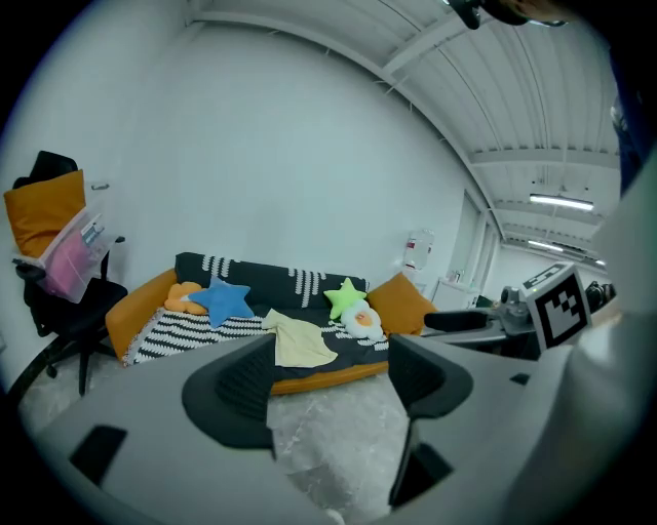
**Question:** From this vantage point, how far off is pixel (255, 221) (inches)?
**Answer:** It's 38.7 in away.

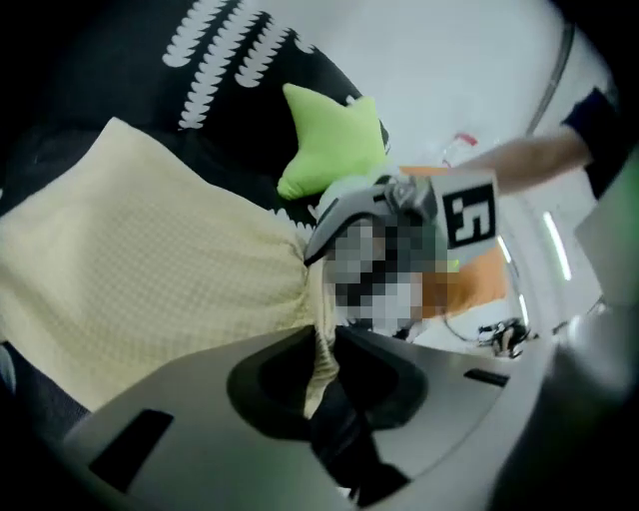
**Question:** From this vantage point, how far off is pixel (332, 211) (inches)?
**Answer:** It's 5.8 in away.

